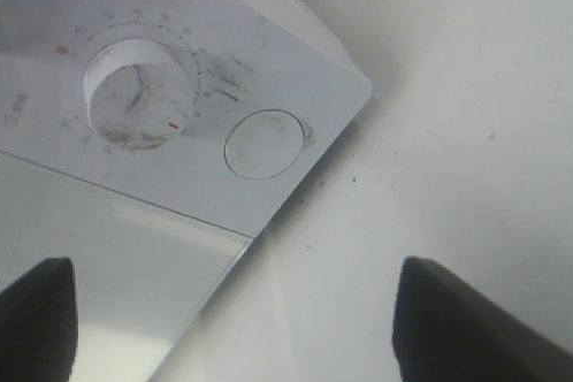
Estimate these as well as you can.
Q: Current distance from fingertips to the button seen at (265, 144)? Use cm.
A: 12.9
